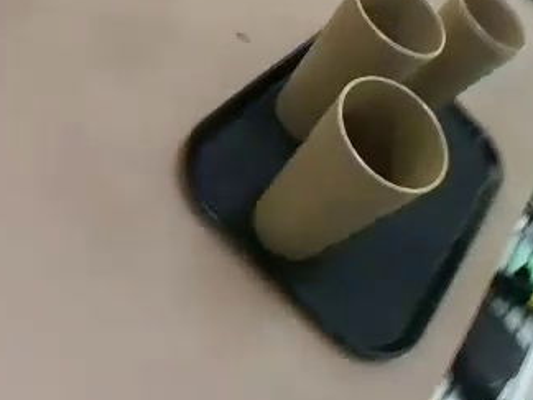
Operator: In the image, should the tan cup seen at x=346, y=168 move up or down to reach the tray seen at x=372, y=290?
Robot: down
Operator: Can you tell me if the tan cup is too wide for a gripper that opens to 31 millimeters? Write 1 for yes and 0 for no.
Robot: 1
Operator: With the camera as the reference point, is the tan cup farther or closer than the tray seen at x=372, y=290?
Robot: closer
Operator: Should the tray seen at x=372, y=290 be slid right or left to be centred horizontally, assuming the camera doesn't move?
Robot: left
